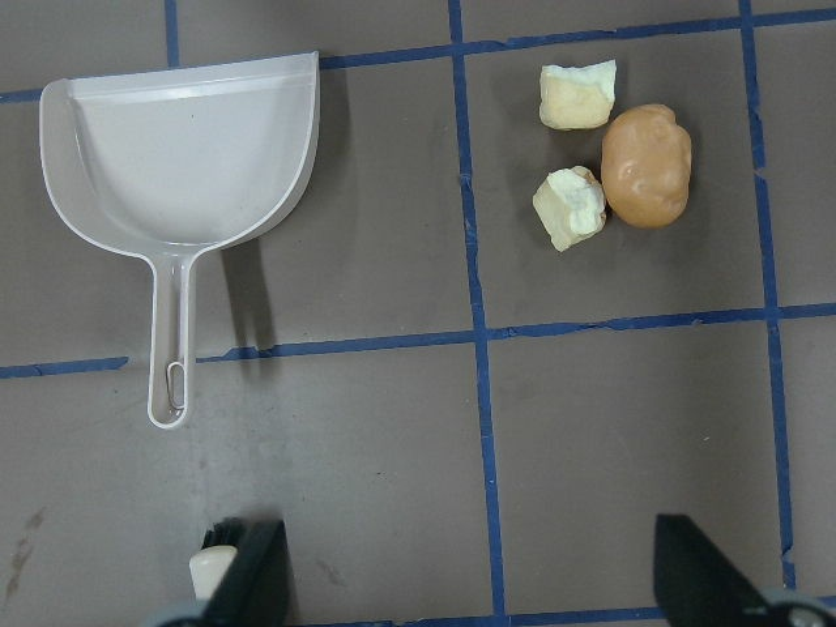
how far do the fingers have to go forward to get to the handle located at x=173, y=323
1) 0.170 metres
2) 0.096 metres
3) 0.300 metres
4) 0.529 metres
3
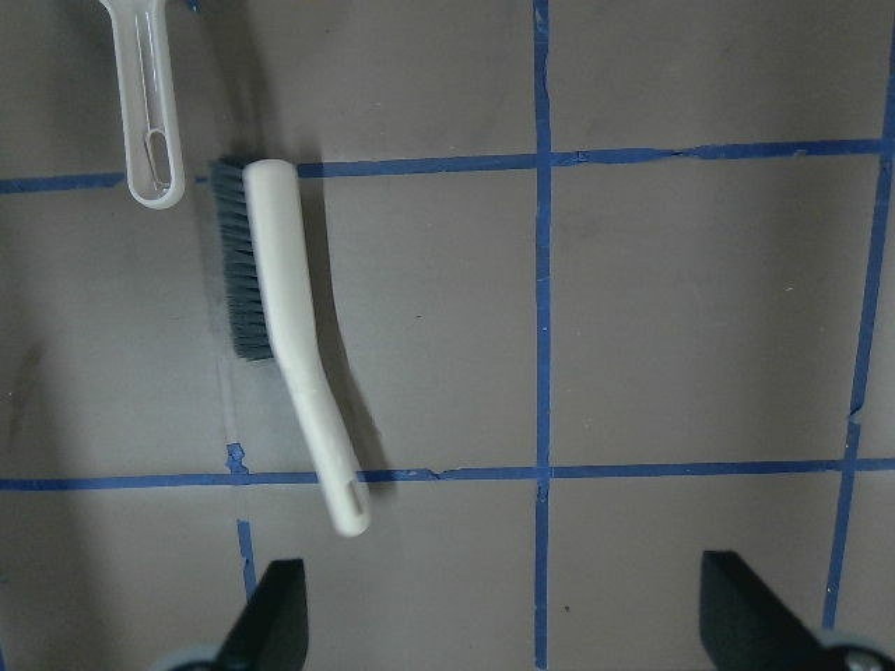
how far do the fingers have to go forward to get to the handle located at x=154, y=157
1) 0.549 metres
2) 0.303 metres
2
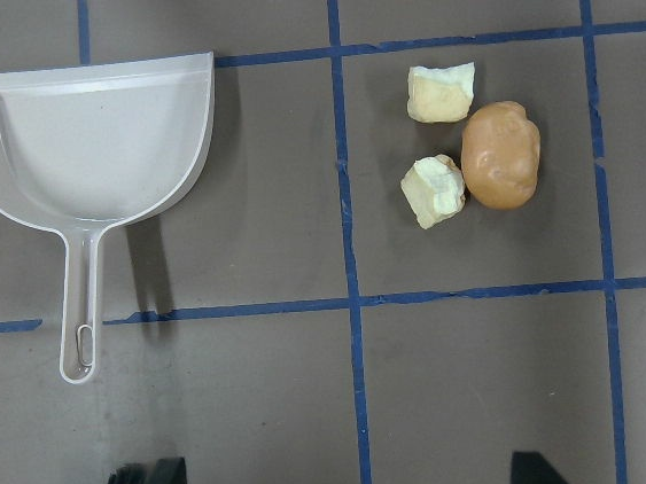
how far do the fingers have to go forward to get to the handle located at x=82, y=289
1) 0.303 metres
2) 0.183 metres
1
